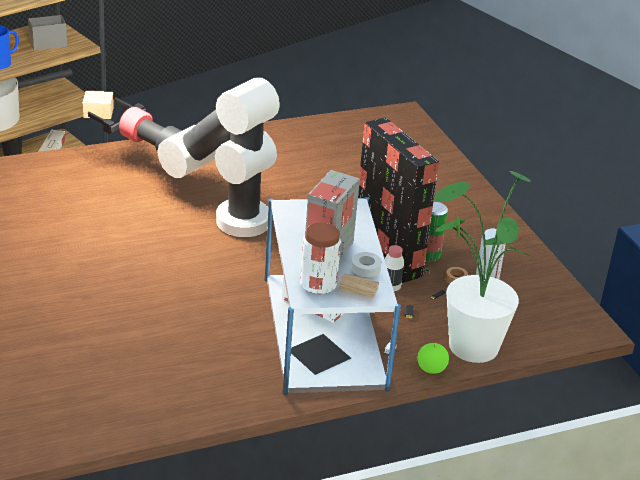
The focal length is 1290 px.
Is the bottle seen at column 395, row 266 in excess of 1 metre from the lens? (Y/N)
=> Y
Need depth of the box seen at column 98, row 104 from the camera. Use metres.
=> Approximately 3.17 metres
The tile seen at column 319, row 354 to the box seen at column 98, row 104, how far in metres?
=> Approximately 0.96 metres
